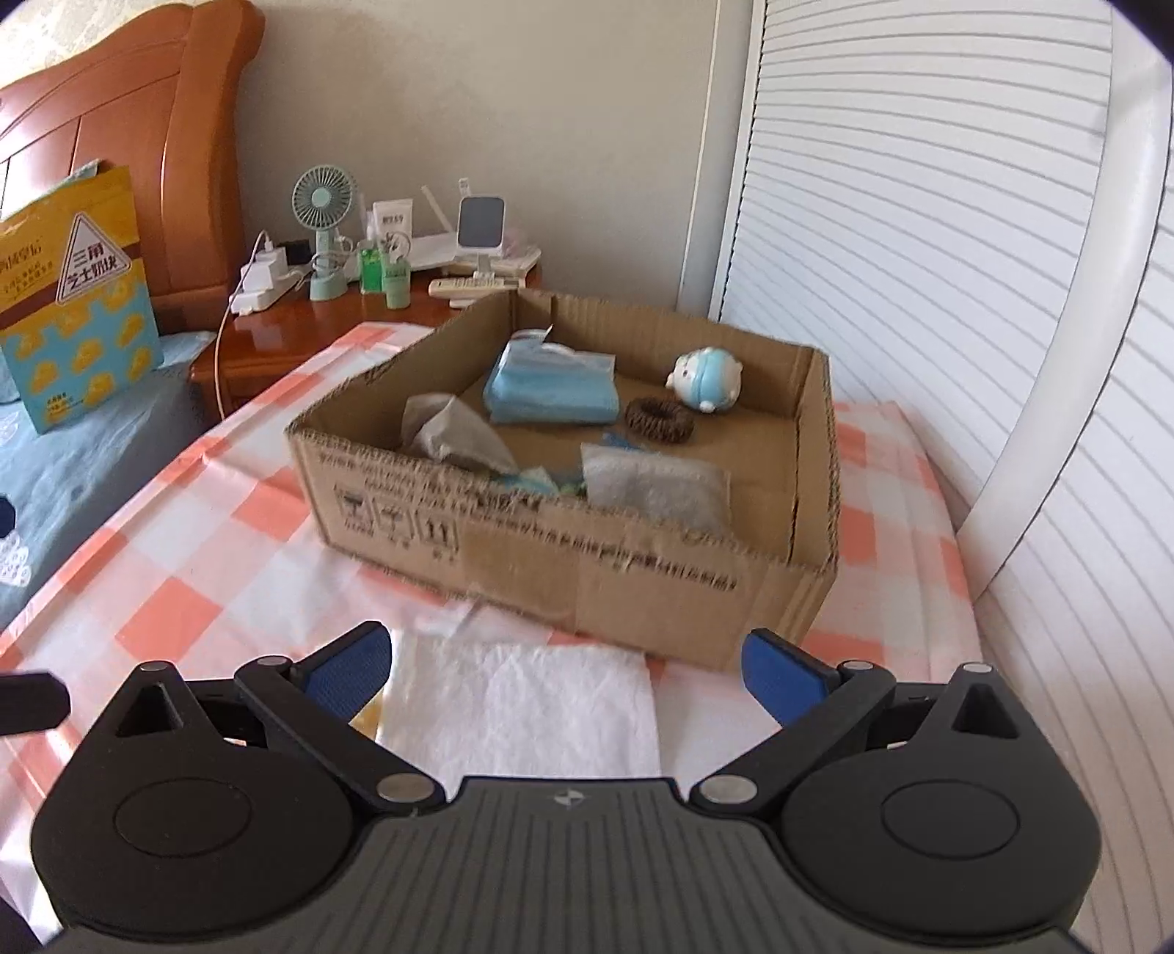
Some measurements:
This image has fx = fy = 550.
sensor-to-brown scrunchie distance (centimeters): 34.7
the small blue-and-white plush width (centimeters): 5.0
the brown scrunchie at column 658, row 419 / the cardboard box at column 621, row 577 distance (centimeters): 16.1
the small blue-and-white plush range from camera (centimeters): 36.1
